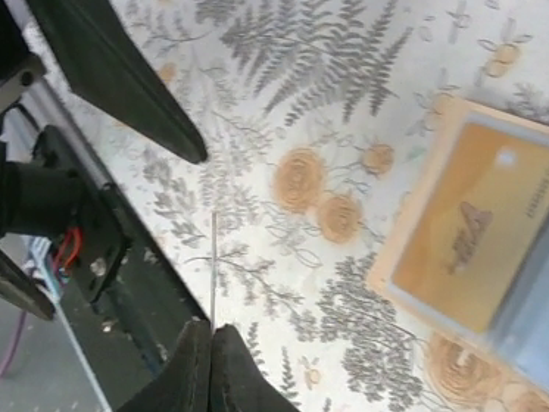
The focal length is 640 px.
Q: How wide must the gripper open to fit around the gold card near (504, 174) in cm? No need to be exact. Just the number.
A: 5
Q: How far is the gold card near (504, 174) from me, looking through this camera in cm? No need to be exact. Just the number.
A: 28
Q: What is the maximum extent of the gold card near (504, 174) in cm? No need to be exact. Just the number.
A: 9
